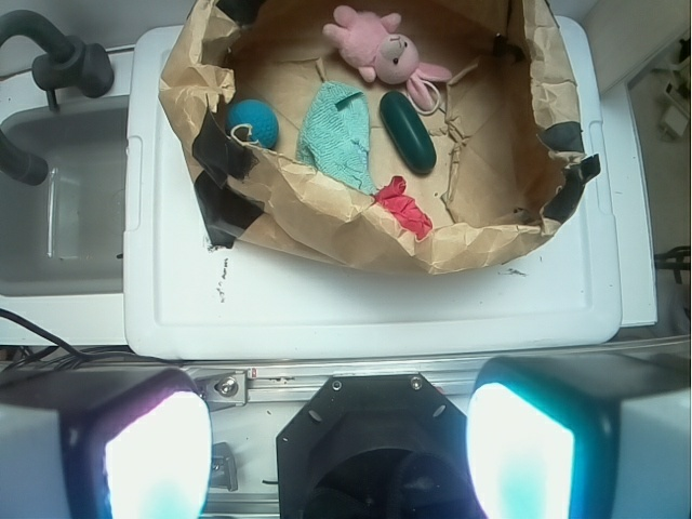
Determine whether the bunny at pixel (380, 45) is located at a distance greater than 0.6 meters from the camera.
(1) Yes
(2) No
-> 2
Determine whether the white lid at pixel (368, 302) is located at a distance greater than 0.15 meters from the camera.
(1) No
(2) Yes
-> 2
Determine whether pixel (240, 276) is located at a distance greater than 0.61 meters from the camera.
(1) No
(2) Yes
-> 1
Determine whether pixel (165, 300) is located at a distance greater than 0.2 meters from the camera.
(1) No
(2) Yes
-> 2
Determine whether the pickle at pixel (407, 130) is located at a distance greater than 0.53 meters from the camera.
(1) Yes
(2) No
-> 2
